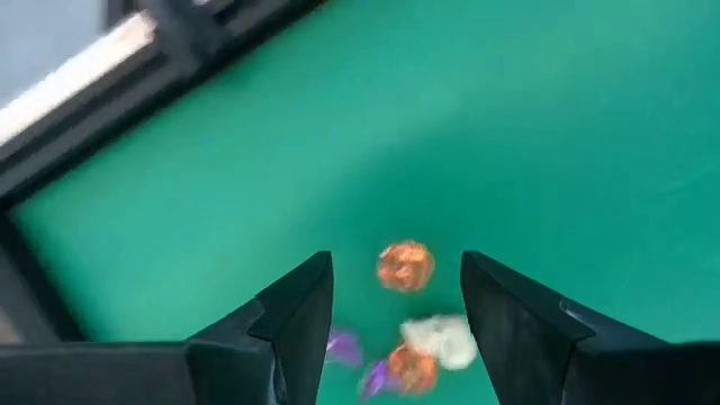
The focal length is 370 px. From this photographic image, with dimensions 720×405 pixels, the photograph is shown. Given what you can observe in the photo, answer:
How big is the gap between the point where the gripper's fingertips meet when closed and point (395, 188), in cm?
5.2

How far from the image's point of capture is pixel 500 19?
0.143m

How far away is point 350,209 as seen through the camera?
156 mm

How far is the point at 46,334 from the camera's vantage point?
16.0 cm

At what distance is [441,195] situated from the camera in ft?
0.502

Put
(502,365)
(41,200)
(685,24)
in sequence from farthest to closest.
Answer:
(41,200)
(685,24)
(502,365)

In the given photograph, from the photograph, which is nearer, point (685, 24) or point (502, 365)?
point (502, 365)

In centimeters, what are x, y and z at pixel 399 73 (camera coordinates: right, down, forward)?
(1.5, -5.3, 14.7)

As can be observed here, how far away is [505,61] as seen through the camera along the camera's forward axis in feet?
0.473

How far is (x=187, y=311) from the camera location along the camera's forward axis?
16.7cm

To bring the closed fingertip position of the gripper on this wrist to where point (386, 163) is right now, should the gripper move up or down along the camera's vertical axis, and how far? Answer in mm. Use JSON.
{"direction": "up", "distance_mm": 37}

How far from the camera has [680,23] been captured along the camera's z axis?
0.140 m

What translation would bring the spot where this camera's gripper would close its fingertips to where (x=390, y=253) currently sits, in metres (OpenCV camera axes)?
(0.001, 0.001, 0.046)

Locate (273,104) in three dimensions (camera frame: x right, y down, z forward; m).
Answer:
(-0.037, -0.042, 0.151)

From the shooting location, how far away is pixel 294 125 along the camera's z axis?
0.151 metres

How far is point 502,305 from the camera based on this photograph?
8.0 cm

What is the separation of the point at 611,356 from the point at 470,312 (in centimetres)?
4.9

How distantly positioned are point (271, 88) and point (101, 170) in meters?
0.087

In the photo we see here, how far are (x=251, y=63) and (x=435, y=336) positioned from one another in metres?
0.139

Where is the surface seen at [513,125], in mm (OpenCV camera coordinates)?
(61, -33, 147)

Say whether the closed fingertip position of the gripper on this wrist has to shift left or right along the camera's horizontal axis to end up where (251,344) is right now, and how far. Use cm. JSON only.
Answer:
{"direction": "left", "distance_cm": 2.8}

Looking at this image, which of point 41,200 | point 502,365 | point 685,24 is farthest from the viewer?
point 41,200

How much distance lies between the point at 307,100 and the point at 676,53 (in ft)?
0.481

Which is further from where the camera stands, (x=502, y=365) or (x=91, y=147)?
(x=91, y=147)

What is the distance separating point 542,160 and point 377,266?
0.081 m

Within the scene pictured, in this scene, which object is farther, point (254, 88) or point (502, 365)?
point (254, 88)

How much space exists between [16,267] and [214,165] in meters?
0.100
